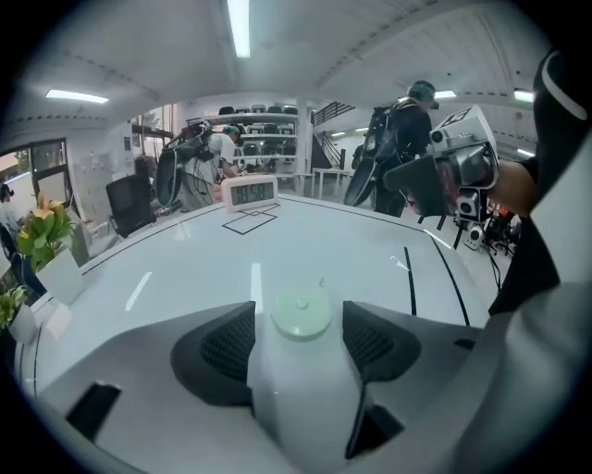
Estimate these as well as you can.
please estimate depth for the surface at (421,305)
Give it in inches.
Depth: 4 inches.
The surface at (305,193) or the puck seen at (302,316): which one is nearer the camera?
The puck seen at (302,316) is closer.
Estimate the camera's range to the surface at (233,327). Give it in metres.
0.06 metres.
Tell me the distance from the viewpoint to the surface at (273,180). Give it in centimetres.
Roughly 35 centimetres from the viewpoint.
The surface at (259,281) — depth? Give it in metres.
Estimated at 0.14 metres.
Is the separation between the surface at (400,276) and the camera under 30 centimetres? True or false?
True.
